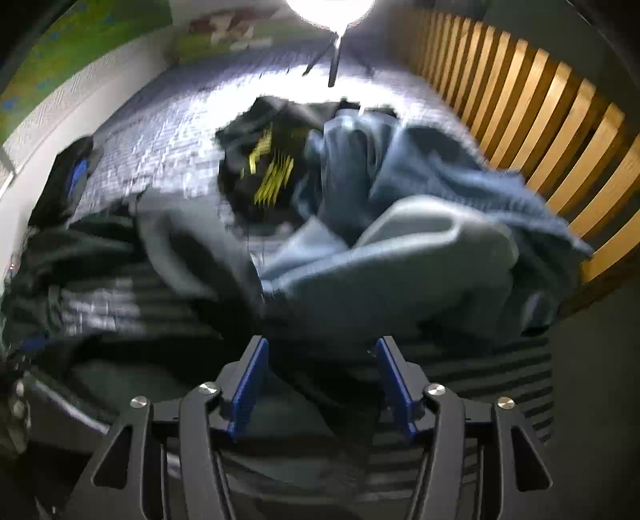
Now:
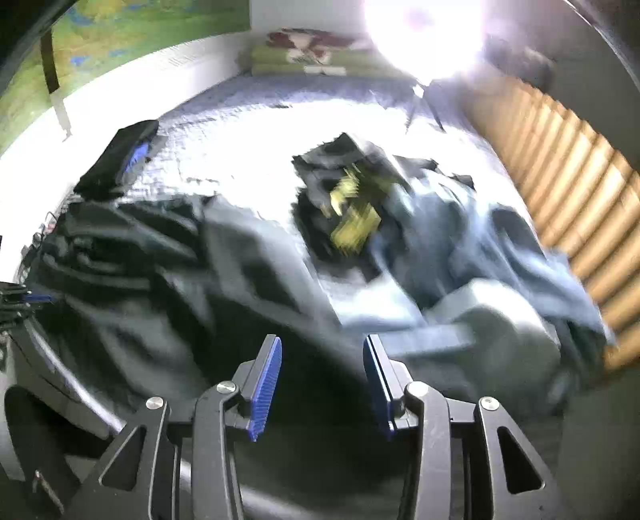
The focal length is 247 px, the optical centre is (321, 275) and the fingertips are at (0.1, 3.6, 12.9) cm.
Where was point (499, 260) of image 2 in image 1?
[425, 178]
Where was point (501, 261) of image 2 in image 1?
[428, 179]
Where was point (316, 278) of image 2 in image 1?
[243, 240]
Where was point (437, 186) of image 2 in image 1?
[348, 120]
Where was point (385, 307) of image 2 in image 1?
[305, 247]
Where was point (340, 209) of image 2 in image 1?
[255, 168]
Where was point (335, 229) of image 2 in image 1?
[258, 189]
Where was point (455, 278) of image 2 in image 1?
[376, 203]
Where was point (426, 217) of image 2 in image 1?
[335, 152]
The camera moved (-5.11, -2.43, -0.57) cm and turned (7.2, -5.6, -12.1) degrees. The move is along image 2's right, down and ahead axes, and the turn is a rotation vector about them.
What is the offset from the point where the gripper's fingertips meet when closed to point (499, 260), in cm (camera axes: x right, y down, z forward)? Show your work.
Match in image 1: (425, 178)
Lens distortion: too large to triangulate
Depth by eye: about 20.8 cm
Right of the camera: about 18.7 cm
Down from the camera: about -1.6 cm
From the fingertips = (right, down, depth) - fingertips = (18.7, -1.6, 20.8) - (0.1, 3.6, 12.9) = (18.6, -5.2, 7.9) cm
Is that point where the fingertips would close? no
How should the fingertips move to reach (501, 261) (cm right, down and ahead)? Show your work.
Match in image 1: (428, 179)
Lens distortion: too large to triangulate
Depth by eye: about 20.7 cm
Right of the camera: about 18.9 cm
Down from the camera: about -1.5 cm
From the fingertips = (right, down, depth) - fingertips = (18.9, -1.5, 20.7) - (0.1, 3.6, 12.9) = (18.8, -5.1, 7.8) cm
Is that point where the fingertips would close? no
